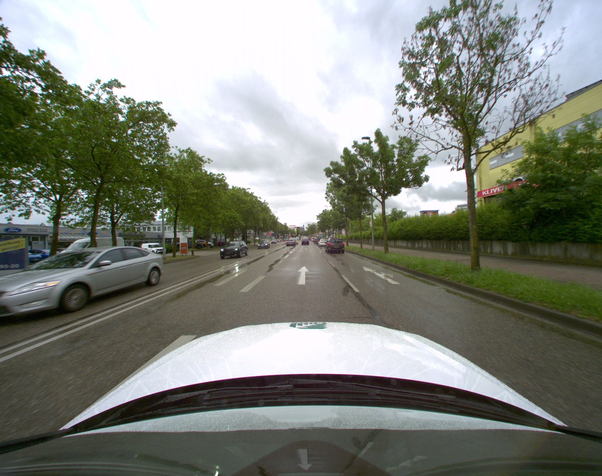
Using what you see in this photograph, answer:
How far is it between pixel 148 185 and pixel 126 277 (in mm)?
12187

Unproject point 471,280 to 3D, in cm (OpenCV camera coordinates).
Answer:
(502, 132, 682)

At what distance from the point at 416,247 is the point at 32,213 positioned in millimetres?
34329

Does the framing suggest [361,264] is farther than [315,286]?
Yes

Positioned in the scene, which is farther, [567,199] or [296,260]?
[296,260]

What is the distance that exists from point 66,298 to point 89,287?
1.45 feet

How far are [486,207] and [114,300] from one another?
1923 centimetres

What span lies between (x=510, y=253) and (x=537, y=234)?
6.77 feet

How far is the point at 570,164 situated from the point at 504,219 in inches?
147

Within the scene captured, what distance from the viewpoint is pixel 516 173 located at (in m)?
11.0

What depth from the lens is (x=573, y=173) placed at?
9.58 meters

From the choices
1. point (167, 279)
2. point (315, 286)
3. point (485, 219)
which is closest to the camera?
point (315, 286)

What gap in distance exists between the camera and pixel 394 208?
104ft

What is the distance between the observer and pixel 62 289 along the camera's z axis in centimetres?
526

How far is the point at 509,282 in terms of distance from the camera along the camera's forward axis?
5.95 m

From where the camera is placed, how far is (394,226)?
95.8 ft

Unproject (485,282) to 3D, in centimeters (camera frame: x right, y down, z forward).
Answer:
(509, 128, 637)

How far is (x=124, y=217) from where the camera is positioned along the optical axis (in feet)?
86.4

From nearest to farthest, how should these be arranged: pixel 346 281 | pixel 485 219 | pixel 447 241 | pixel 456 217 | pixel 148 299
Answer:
pixel 148 299
pixel 346 281
pixel 485 219
pixel 456 217
pixel 447 241

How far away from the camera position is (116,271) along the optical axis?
6.43 meters

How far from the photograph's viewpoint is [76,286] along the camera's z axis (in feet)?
17.8

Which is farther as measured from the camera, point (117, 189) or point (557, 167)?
point (117, 189)

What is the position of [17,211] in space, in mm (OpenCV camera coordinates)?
(-22730, -1939, 17819)
